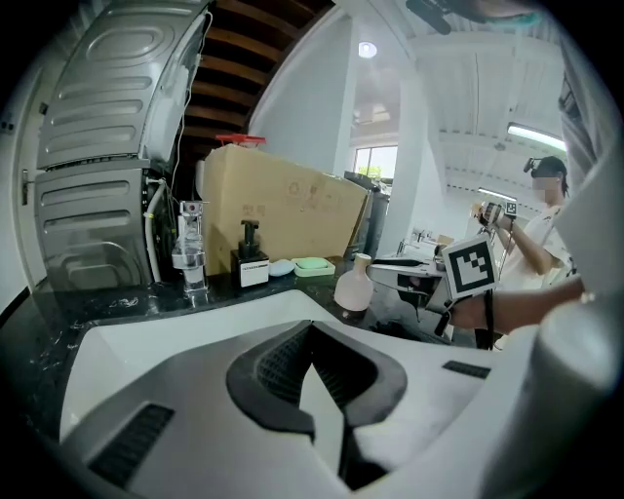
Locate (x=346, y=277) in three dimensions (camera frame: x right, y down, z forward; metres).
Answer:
(0.072, 0.057, 0.288)

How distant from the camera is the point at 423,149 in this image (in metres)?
0.980

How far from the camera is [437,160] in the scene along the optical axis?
2.434 m

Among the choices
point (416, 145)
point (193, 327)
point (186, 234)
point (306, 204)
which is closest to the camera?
point (193, 327)

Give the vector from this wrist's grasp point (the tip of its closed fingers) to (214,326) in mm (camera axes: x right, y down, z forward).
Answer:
(-166, 74, 88)

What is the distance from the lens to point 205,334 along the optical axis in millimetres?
179

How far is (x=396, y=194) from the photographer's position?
122.0 cm

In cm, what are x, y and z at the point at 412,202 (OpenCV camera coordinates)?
(89.7, -41.3, 111.3)

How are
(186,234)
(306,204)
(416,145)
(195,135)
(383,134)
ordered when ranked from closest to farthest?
(186,234) < (306,204) < (416,145) < (195,135) < (383,134)

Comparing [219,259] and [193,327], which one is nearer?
[193,327]

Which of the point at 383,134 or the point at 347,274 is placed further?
the point at 383,134

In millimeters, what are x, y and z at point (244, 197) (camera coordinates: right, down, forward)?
(-144, -112, 293)

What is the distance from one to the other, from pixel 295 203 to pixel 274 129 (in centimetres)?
132.0

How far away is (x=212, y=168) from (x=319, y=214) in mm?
320

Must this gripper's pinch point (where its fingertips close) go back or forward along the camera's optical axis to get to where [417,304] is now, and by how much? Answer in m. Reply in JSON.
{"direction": "forward", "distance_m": 0.093}

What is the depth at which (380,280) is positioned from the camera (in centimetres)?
23.1

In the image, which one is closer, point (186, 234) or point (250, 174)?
point (186, 234)

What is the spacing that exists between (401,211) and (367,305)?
1252mm

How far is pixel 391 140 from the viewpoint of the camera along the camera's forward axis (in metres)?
3.001

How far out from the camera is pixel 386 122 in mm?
2978

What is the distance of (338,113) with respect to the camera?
2.072 feet

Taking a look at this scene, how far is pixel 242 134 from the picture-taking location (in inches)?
59.28

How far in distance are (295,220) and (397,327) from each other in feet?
1.137

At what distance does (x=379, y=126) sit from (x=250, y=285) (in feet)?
16.032

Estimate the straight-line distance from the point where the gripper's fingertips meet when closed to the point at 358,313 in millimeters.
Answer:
206

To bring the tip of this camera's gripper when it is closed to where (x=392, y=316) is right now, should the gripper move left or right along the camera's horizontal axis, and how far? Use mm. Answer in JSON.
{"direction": "right", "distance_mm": 164}

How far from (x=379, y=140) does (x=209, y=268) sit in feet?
15.102
